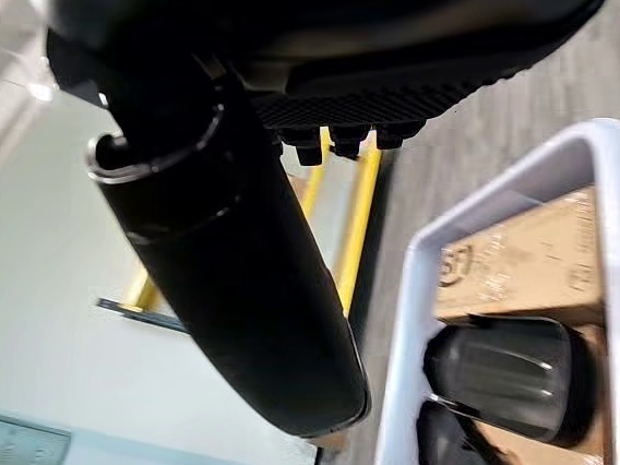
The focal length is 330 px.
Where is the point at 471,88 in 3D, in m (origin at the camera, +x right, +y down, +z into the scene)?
(0.031, -0.028, 0.065)

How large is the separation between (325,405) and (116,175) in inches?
2.44

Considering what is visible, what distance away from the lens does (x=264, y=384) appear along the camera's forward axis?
0.065 m

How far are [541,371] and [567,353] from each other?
0.103 feet

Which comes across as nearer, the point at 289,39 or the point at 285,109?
the point at 289,39

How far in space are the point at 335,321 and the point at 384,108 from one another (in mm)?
49

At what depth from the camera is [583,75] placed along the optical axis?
94.3 centimetres

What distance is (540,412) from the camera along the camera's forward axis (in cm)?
31.5

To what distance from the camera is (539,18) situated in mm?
46

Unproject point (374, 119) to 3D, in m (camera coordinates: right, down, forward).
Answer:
(0.017, -0.029, 0.085)

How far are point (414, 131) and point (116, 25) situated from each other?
10.3 centimetres

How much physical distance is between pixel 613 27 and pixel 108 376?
2.573 m

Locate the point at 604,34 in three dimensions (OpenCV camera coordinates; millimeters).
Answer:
(822, -553, 915)

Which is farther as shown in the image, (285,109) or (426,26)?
(285,109)

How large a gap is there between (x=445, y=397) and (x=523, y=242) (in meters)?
0.230

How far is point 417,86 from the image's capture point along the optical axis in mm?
61

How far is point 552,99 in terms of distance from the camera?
1.028 m

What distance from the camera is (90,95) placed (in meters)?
0.049

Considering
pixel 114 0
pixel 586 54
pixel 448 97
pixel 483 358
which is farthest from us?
pixel 586 54

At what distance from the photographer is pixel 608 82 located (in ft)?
2.811

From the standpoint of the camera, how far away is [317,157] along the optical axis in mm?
149

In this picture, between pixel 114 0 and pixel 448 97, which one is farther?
pixel 448 97

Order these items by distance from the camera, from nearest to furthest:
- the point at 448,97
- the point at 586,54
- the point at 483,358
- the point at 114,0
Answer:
the point at 114,0 → the point at 448,97 → the point at 483,358 → the point at 586,54
